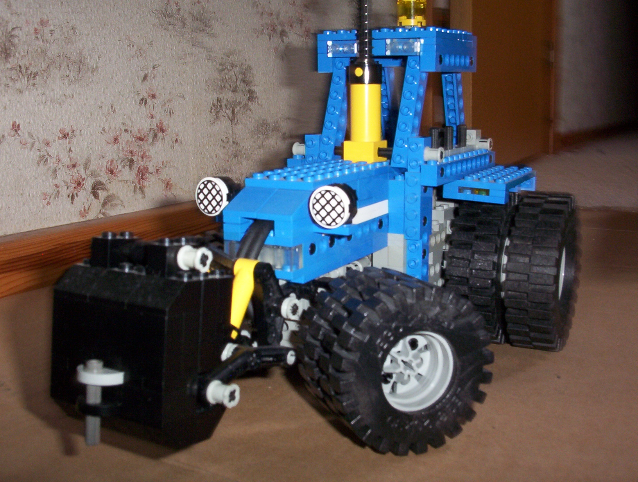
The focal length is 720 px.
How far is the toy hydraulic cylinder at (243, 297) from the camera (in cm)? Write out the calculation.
Opposite edges: (246, 258), (235, 327)
Physical size: about 2.7 cm
Apparent size = sqrt((246 - 235)^2 + (327 - 258)^2) = 70 px
Depth = focal length * physical size / apparent size = 720 * 2.7 / 70 = 27.8 cm
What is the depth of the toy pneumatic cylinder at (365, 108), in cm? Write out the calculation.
Opposite edges: (368, 66), (361, 161)
Physical size: about 4.6 cm
Apparent size = sqrt((368 - 361)^2 + (161 - 66)^2) = 95 px
Depth = focal length * physical size / apparent size = 720 * 4.6 / 95 = 34.9 cm
